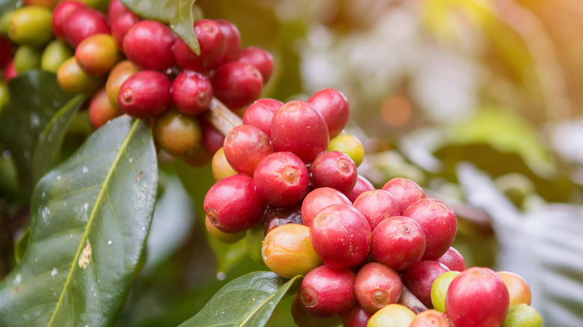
Prompt: Of the green coffee cherry at (31, 26) and the coffee cherry at (234, 204), which is a longer way from the camera?
a. the coffee cherry
b. the green coffee cherry
Response: b.

Prompt: Guess how far the point at (75, 79) is from the lens.
a. 36.8 centimeters
b. 20.2 centimeters
Response: b.

Prompt: What's the depth of the point at (258, 151) in this frame?
a. 37.7 centimeters
b. 17.2 centimeters
Response: b.

Prompt: Estimate, in the real 3D scene, the distance from the point at (97, 205) to the green coffee cherry at (31, 26).
a. 6.5 centimeters
b. 3.8 centimeters
Response: a.

Prompt: What is the true 3D distance from the point at (258, 151) to the coffee cherry at (234, 204), in centimetres?
Response: 1.5 centimeters.

Prompt: Depth of the point at (97, 205) from the viewer?
a. 19.0 centimeters
b. 9.6 centimeters
Response: a.

Prompt: Estimate the true distance between the point at (75, 79) and the point at (349, 216).
a. 9.7 centimeters
b. 6.1 centimeters
c. 15.6 centimeters
Response: a.

Prompt: Could you estimate how far the point at (349, 216) is from the camera?
a. 63.8 centimeters
b. 31.3 centimeters
c. 15.4 centimeters
Response: c.

